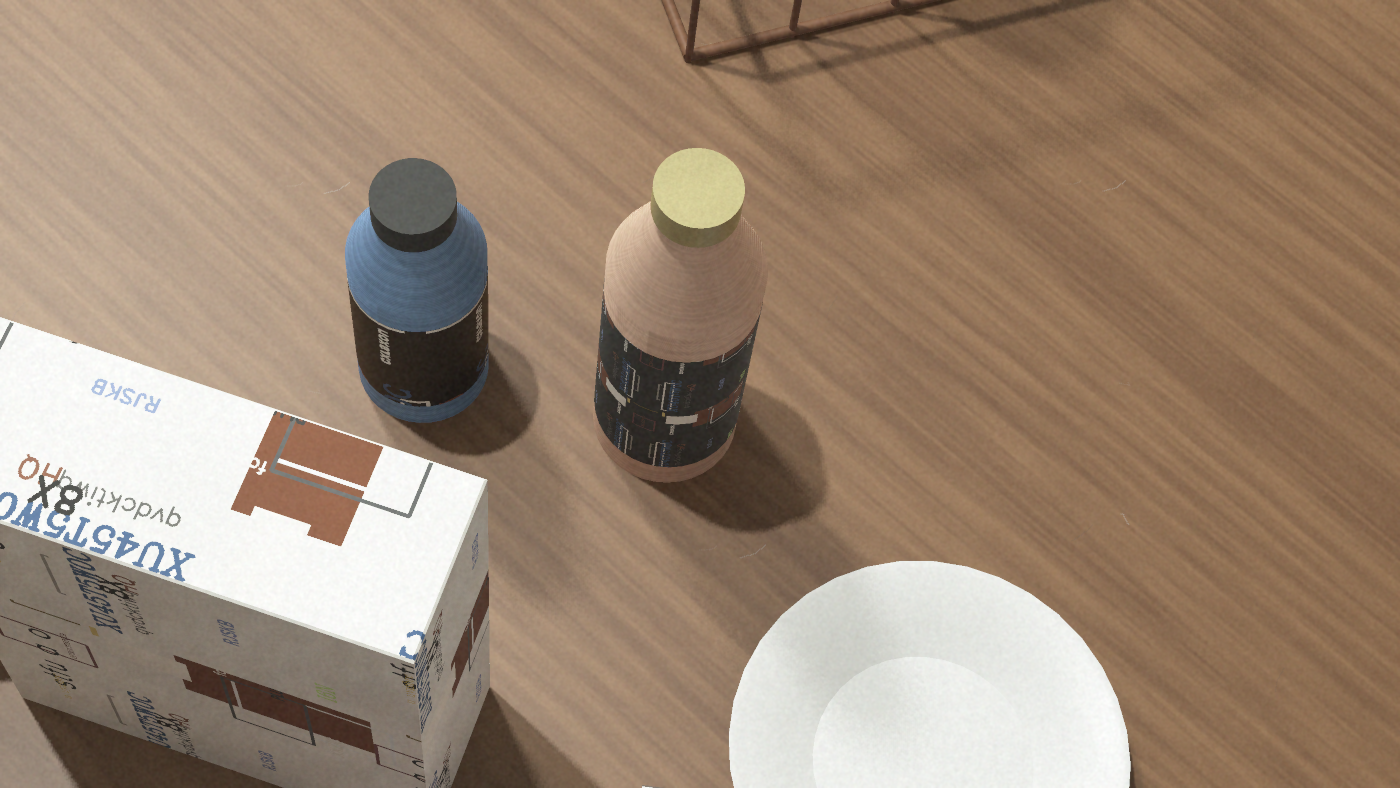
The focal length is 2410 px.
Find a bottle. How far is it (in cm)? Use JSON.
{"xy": [418, 294], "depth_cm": 84.2}
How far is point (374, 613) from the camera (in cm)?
69.1
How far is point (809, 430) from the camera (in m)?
0.942
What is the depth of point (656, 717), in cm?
88.8
